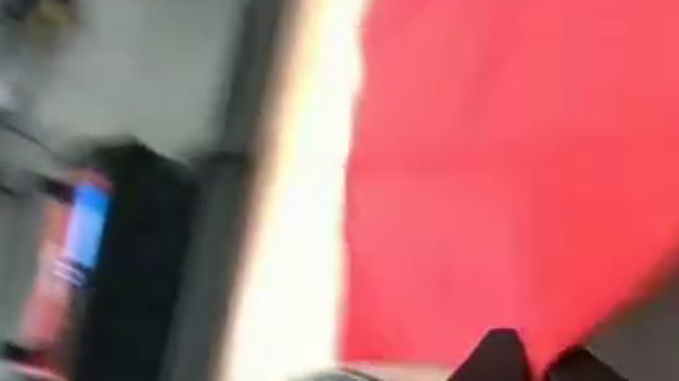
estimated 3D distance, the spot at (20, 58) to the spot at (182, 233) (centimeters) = 163
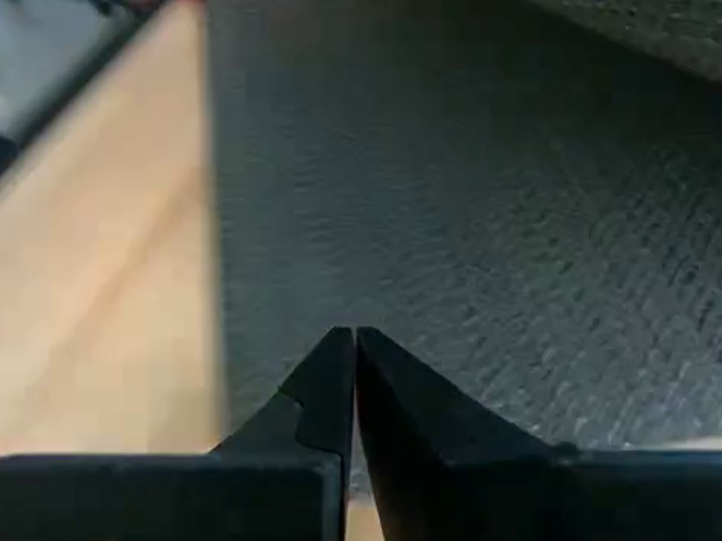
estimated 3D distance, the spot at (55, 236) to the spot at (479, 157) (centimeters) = 17
